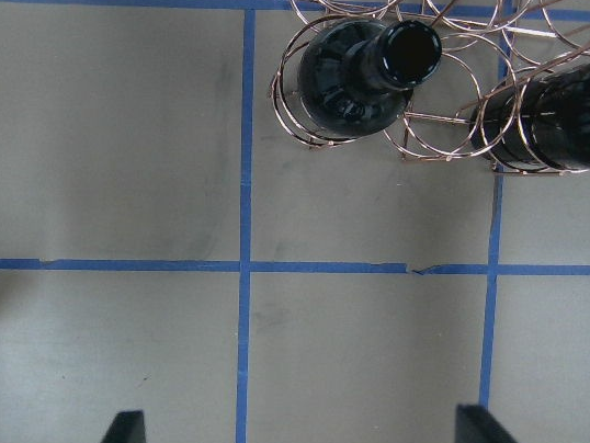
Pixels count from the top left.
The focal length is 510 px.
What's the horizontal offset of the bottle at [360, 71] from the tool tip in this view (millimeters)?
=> 39 mm to the right
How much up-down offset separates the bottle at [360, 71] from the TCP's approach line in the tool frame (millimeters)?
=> 130 mm up
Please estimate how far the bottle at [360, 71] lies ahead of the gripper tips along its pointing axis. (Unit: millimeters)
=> 108 mm
